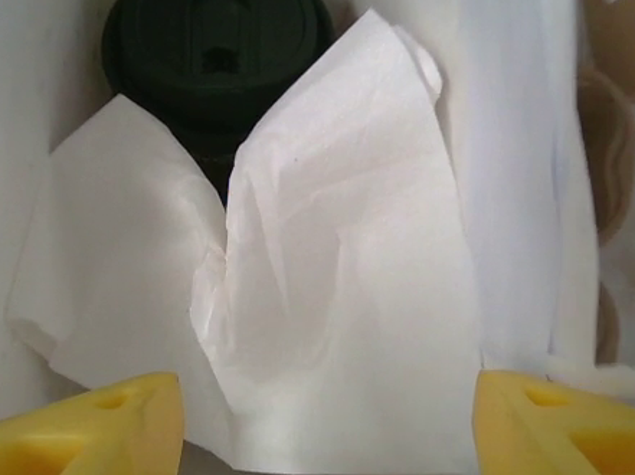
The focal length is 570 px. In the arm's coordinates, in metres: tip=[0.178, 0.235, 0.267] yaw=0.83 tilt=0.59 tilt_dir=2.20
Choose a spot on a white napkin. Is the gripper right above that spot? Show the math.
White napkin: pixel (326, 294)
Spot straight below the gripper: (300, 347)
Error right in the image ≈ 0.007 m
Error up in the image ≈ 0.013 m
Image right, in the arm's axes = (cos(yaw), sin(yaw)) = (cos(0.83), sin(0.83)) = (0.675, 0.738)
Image up, in the arm's axes = (-sin(yaw), cos(yaw)) = (-0.738, 0.675)
Move = error right × image right + error up × image up = 0.007 × (0.675, 0.738) + 0.013 × (-0.738, 0.675) = (-0.005, 0.014) m
Target = tip + move = (0.178, 0.235) + (-0.005, 0.014) = (0.173, 0.249) m
Distance to move = √((-0.005)² + 0.014²) = 0.015 m
Lined up (within 0.02 m)? 0.015 < 0.02, so yes
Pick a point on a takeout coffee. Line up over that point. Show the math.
Takeout coffee: pixel (218, 20)
Spot straight below the gripper: (300, 347)
Error right in the image ≈ -0.026 m
Error up in the image ≈ 0.108 m
Image right, in the arm's axes = (cos(yaw), sin(yaw)) = (cos(0.83), sin(0.83)) = (0.675, 0.738)
Image up, in the arm's axes = (-sin(yaw), cos(yaw)) = (-0.738, 0.675)
Move = error right × image right + error up × image up = -0.026 × (0.675, 0.738) + 0.108 × (-0.738, 0.675) = (-0.097, 0.054) m
Target = tip + move = (0.178, 0.235) + (-0.097, 0.054) = (0.081, 0.289) m
Distance to move = √((-0.097)² + 0.054²) = 0.111 m
Already lined up (within 0.02 m)? 0.111 ≥ 0.02, so no
